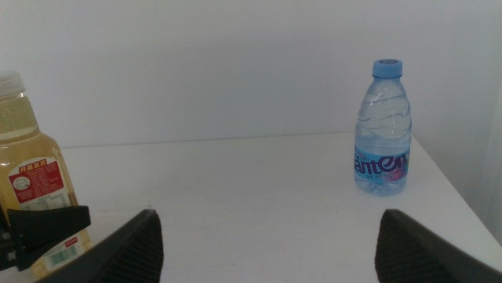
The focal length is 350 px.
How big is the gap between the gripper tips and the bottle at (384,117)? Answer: 33.8 cm in a straight line.
